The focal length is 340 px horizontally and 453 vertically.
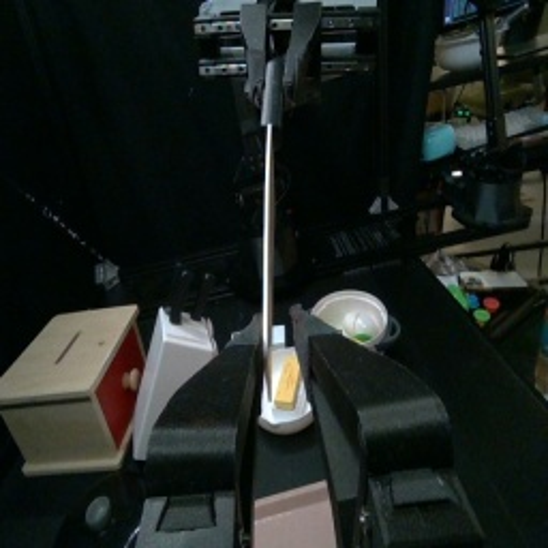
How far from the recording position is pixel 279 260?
29.23 inches

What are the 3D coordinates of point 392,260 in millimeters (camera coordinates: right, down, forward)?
(276, -30, 782)

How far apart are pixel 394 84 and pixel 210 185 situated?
517 millimetres

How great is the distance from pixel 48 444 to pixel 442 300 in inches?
26.59

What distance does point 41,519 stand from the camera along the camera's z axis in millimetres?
425

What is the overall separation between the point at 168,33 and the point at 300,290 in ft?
1.76

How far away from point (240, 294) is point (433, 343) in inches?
15.63

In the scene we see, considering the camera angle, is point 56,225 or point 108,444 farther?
point 56,225

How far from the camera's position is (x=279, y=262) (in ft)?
2.44

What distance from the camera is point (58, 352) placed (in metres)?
0.48

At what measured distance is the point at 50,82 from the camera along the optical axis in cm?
73.7

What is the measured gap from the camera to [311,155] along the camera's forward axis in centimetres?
88.1

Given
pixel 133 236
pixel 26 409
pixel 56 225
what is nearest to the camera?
pixel 26 409

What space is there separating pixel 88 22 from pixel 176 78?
199mm

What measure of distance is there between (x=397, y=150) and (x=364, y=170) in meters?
0.09

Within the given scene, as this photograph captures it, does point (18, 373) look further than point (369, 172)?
No

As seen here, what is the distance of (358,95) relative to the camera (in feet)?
2.77

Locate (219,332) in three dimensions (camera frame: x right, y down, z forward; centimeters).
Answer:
(-10.9, 8.3, 66.6)

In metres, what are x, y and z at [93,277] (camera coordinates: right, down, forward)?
(-0.463, 0.000, 0.851)

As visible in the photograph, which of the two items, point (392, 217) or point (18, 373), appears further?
point (392, 217)

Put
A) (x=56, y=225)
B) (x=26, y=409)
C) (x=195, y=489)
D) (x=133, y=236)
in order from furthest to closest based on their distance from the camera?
1. (x=133, y=236)
2. (x=56, y=225)
3. (x=26, y=409)
4. (x=195, y=489)

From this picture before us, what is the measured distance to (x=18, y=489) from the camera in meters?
0.46

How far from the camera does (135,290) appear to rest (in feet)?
2.78
